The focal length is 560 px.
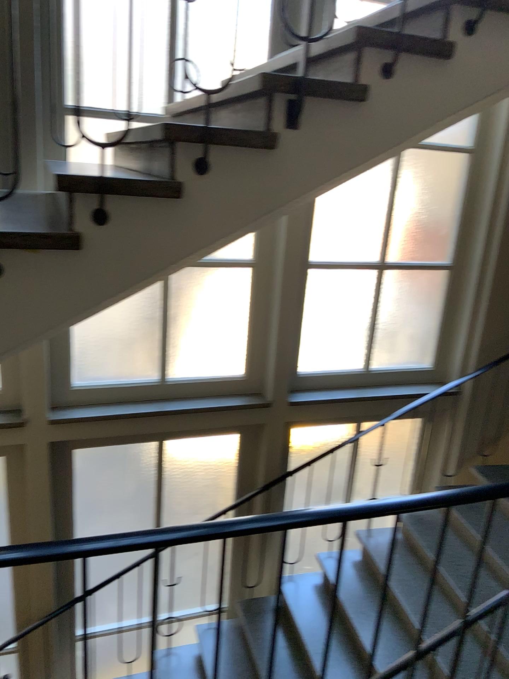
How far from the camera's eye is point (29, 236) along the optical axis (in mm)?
1626

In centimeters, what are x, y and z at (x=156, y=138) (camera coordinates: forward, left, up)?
(220, 38, 76)

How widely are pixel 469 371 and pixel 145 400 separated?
259cm

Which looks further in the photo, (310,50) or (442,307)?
(442,307)

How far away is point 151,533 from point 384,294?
3.49 metres

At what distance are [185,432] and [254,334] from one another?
0.85 metres

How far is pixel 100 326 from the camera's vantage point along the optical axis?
12.6 ft

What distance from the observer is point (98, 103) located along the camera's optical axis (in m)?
3.31

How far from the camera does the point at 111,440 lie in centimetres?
380

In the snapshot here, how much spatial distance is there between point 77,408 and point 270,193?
101 inches

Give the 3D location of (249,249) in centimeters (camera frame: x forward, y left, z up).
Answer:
(394, 3, 58)

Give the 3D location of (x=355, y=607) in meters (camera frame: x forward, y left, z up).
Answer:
(3.83, -0.69, -1.87)

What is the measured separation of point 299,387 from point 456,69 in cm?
275

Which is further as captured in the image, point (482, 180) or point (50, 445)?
point (482, 180)

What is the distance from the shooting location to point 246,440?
4234 millimetres

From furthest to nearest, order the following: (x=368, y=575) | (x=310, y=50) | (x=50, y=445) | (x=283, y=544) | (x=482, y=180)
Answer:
(x=283, y=544)
(x=482, y=180)
(x=368, y=575)
(x=50, y=445)
(x=310, y=50)

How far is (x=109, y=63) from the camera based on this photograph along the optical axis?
128 inches

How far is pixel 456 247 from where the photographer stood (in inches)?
174

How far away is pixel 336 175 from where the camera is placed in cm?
186

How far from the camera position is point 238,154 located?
5.67 ft

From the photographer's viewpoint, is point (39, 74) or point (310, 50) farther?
point (39, 74)

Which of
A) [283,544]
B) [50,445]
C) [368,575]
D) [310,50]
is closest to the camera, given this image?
[310,50]

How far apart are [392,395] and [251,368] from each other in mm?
1181
